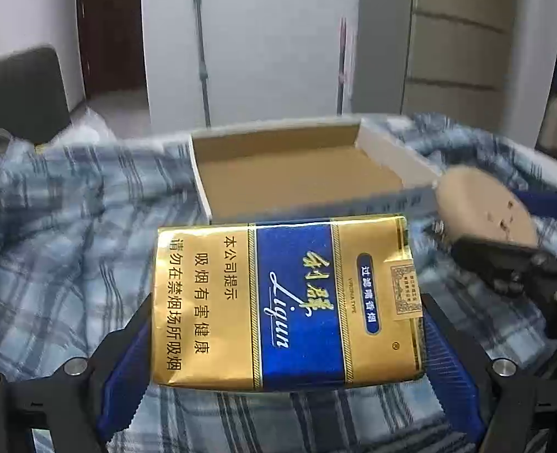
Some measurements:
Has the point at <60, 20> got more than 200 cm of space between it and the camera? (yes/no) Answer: yes
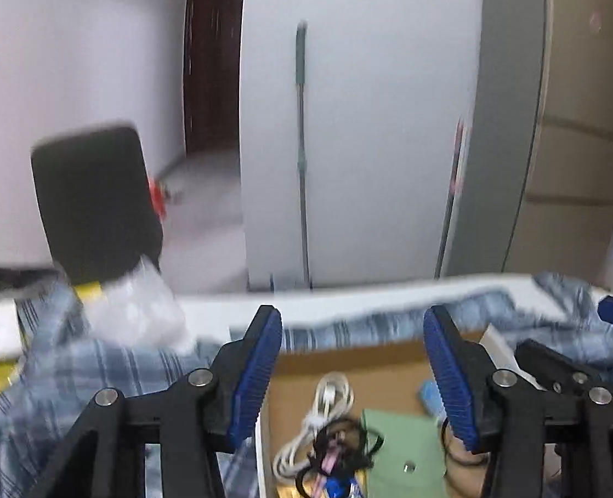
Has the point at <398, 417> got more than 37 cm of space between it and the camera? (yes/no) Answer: no
